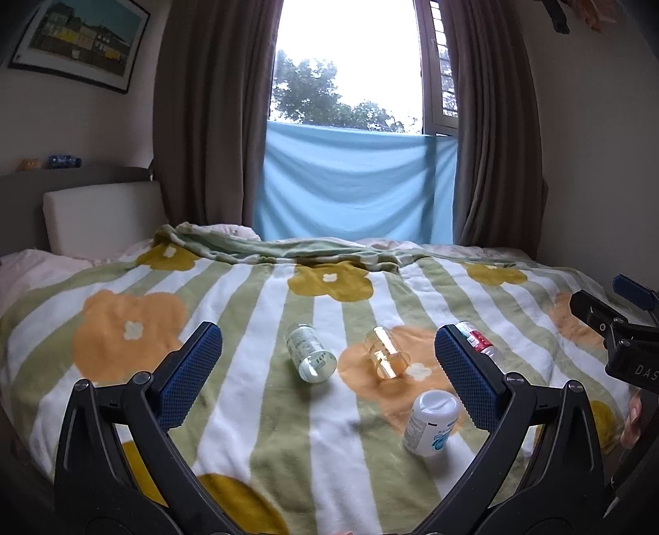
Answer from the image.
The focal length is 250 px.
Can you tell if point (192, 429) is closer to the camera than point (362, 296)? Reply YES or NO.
YES

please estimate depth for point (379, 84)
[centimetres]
about 116.6 cm

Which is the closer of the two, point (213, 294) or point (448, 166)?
point (213, 294)

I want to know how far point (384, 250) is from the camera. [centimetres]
about 94.9 cm

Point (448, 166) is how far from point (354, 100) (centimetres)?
about 63.5 cm

